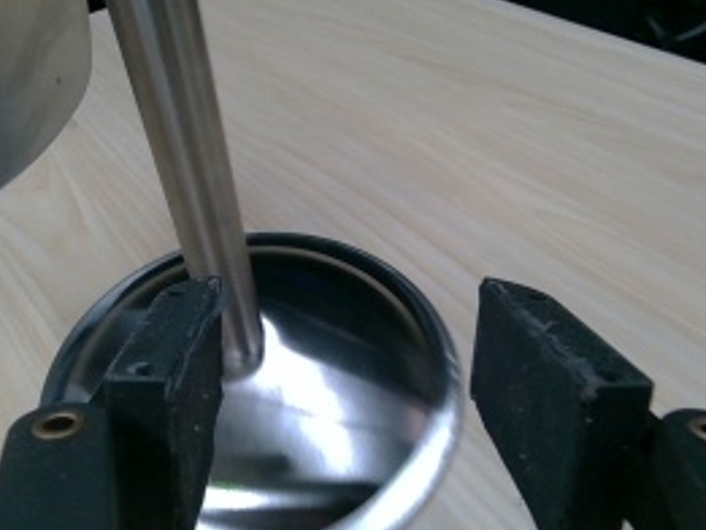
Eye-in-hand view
camera depth of point 47,174: 30.0cm
point 591,471 camera range: 7.4cm
depth of point 390,17: 43.5cm
point 9,260 behind point 417,379 (depth): 4.8cm
